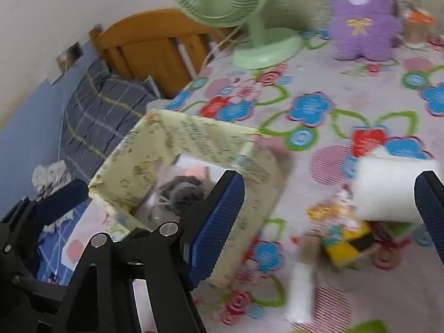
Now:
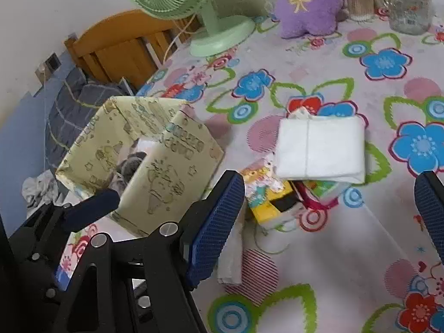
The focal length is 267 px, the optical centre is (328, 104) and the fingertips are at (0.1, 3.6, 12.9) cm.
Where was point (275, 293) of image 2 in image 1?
[348, 329]
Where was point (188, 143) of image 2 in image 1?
[257, 176]
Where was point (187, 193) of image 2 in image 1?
[250, 227]
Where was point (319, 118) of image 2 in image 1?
[398, 159]
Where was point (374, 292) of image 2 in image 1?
[441, 325]
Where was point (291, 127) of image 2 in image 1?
[370, 166]
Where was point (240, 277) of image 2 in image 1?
[311, 314]
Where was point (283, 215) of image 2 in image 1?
[359, 255]
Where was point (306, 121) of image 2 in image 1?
[386, 161]
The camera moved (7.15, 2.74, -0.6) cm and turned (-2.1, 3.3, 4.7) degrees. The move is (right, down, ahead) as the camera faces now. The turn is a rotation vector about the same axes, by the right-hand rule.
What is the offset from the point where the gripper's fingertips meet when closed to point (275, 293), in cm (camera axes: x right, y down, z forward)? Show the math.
Same point in image 1: (348, 329)
Lens distortion: too large to triangulate
Depth by eye ~ 19.3 cm
Right of the camera ~ -4.8 cm
Down from the camera ~ 17.1 cm
Offset = (right, down, depth) - fingertips = (-4.8, 17.1, 19.3) - (0.1, 3.6, 12.9) = (-4.9, 13.5, 6.4) cm
If I closed now, would that point be between the fingertips? no
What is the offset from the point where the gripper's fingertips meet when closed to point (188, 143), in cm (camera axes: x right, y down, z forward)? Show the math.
Same point in image 1: (257, 176)
Lens distortion: too large to triangulate
Depth by eye ~ 26.0 cm
Right of the camera ~ -15.3 cm
Down from the camera ~ 4.2 cm
Offset = (right, down, depth) - fingertips = (-15.3, 4.2, 26.0) - (0.1, 3.6, 12.9) = (-15.4, 0.6, 13.1) cm
If I closed now, would that point be between the fingertips? no
